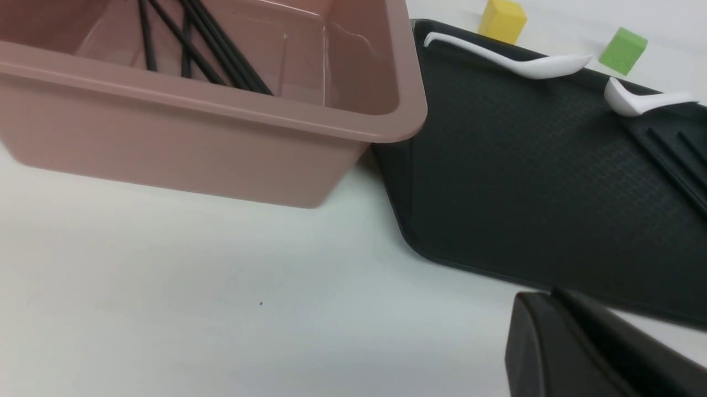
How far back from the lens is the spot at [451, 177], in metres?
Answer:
0.344
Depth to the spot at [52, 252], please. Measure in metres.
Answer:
0.229
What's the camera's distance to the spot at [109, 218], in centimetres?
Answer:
25.0
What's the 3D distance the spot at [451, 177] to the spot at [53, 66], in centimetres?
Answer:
24.1
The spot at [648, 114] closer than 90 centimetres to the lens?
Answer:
yes
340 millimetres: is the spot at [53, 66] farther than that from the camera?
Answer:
no
